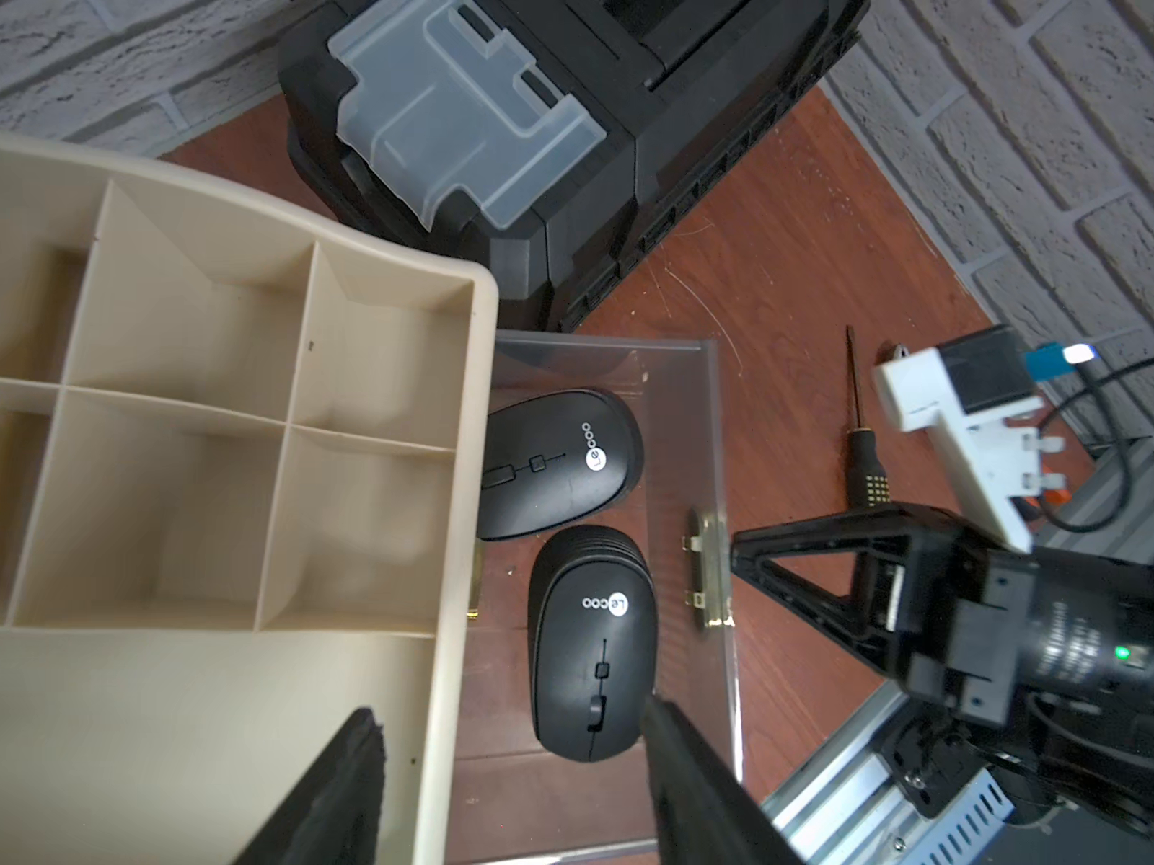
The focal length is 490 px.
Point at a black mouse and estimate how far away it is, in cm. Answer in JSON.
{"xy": [594, 617], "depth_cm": 21.0}
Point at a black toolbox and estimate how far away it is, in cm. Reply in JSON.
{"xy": [685, 73], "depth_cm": 27.1}
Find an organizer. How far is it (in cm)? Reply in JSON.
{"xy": [108, 553], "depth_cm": 14.3}
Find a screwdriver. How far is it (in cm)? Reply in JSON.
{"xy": [868, 488], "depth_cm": 43.4}
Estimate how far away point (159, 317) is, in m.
0.154
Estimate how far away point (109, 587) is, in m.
0.144
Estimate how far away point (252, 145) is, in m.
0.426
